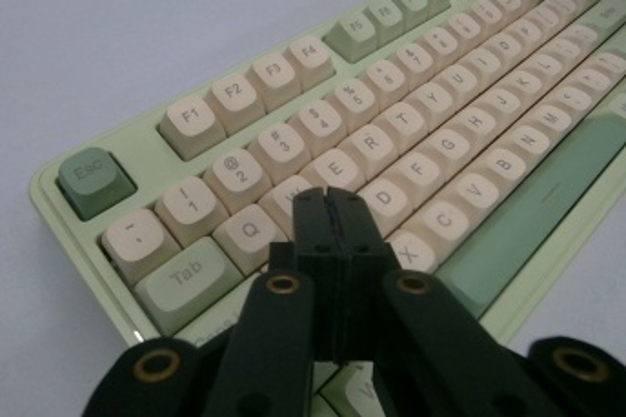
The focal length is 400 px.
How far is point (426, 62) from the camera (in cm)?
16.9
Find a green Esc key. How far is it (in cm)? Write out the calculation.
Position in the image: (93, 175)
Edges: (78, 154), (110, 207)
Span in the image = √((110 - 78)² + (207 - 154)²) = 62 px
Physical span ≈ 1.9 cm
Depth = focal length · physical span / span in the image = 400 · 1.9 / 62 = 12.3 cm
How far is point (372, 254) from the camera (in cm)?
7.6
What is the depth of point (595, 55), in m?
0.19
